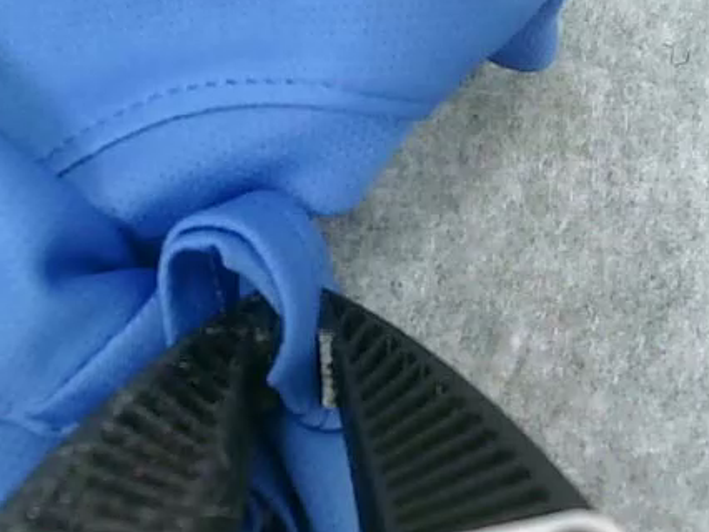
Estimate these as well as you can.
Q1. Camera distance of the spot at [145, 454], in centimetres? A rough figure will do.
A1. 9 cm

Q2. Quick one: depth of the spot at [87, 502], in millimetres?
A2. 87 mm

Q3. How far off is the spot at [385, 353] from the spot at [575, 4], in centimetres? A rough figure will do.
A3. 9 cm

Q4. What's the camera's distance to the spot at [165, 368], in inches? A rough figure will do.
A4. 4 in

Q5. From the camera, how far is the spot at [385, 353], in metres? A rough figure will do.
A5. 0.11 m

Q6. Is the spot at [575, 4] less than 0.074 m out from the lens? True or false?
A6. false

